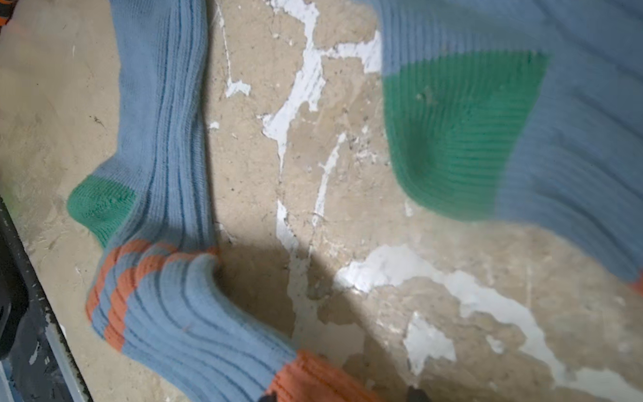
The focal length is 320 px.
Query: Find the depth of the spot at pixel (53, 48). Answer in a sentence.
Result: The camera is 10.9 inches from the spot at pixel (53, 48).
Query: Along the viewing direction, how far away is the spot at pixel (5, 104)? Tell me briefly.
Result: 12.7 inches, roughly.
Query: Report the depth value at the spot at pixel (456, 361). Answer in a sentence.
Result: It's roughly 3.5 inches from the lens.
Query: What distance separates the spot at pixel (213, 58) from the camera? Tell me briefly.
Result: Maybe 6.5 inches.
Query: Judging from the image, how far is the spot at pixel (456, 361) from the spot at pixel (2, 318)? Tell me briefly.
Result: About 12.2 inches.
